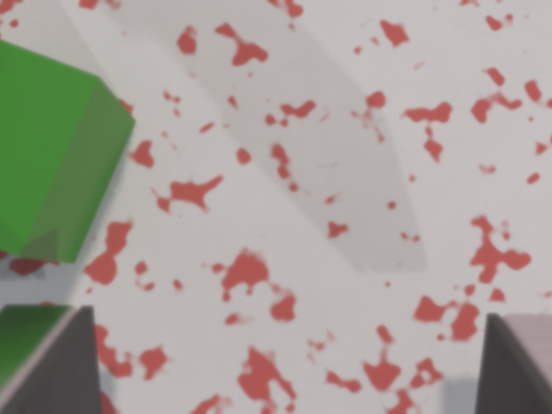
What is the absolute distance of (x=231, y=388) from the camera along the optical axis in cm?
12.4

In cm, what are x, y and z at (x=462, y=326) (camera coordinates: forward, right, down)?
(12.6, 4.0, 2.5)

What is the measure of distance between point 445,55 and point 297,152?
4.1cm

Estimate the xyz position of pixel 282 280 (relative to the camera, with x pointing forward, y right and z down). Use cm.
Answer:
(12.7, 0.1, 1.6)

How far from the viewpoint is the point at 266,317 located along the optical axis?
0.414 feet

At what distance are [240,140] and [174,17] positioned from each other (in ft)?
0.106

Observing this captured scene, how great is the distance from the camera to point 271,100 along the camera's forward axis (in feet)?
0.435

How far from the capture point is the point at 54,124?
104mm

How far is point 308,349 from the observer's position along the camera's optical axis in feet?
0.411

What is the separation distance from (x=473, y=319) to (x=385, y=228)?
0.027 metres

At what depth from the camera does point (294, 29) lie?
13.5 centimetres

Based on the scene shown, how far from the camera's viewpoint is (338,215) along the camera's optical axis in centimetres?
12.9

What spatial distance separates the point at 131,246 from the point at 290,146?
0.040 meters

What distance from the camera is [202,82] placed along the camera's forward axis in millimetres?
133
